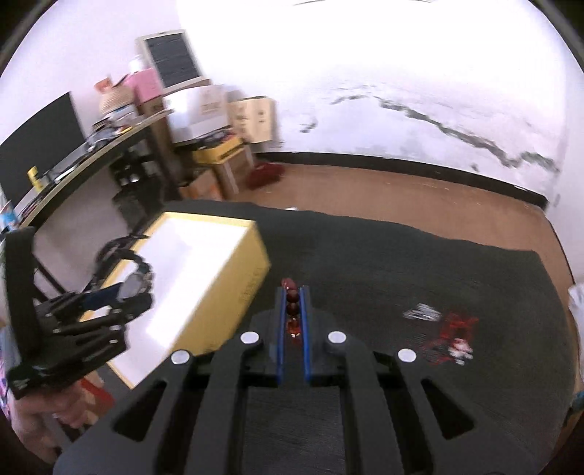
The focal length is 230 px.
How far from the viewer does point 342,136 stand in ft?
4.64

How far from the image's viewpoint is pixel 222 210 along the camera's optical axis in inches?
23.43

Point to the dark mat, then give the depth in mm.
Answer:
(402,263), 368 mm

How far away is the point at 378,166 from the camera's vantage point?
1.45m

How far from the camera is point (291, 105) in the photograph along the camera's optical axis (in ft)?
4.54

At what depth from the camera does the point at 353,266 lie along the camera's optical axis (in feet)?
1.26

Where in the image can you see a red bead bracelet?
(292, 307)

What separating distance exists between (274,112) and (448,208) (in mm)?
1356

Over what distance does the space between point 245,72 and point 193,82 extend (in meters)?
0.44

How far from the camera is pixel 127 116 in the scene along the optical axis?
0.86 metres

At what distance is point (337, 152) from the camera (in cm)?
152.1

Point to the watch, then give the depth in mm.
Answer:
(133,283), 175 mm

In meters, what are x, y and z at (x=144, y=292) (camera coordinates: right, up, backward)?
(-0.143, -0.051, -0.177)

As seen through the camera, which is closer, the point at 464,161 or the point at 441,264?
the point at 441,264

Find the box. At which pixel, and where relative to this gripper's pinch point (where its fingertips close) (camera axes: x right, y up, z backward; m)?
(234, 292), offset (-0.089, -0.043, -0.194)

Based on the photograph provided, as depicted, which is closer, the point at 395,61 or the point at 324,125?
the point at 395,61

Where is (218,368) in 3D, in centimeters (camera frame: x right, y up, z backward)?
(-2.4, -4.2, -6.2)

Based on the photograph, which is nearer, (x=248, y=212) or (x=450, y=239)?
(x=450, y=239)

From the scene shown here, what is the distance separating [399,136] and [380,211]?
56.7 cm

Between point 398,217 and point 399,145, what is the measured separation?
0.56 metres

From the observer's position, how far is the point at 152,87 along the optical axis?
988mm
